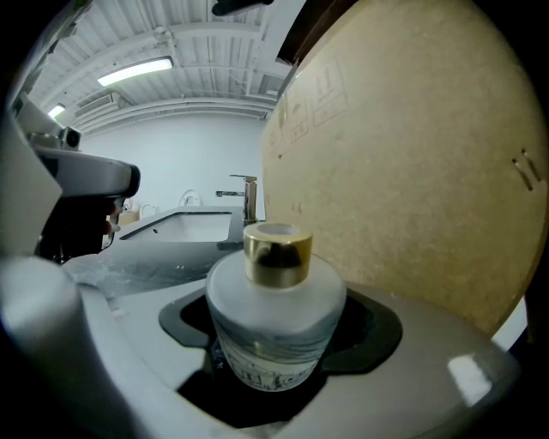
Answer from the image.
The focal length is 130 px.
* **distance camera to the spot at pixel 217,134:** 6.8 ft
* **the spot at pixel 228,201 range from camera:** 7.7 ft
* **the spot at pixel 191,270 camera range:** 0.5 ft
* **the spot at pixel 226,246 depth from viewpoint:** 0.8 ft
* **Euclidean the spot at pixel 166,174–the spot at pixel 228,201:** 4.3 ft
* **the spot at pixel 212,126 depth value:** 6.6 ft
